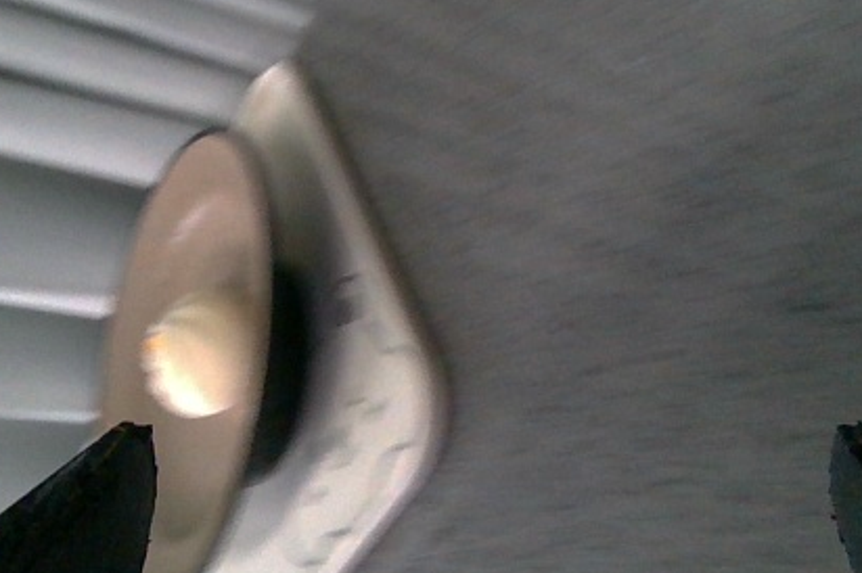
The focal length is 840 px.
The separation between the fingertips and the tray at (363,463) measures 0.226 m.
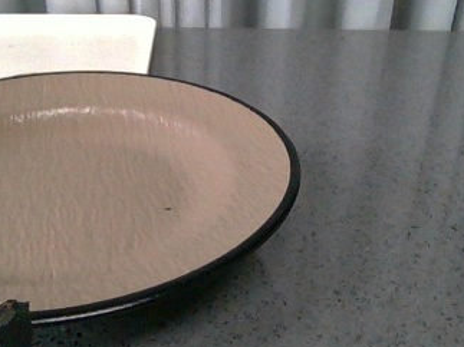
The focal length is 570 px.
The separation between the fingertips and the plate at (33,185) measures 0.219 m.
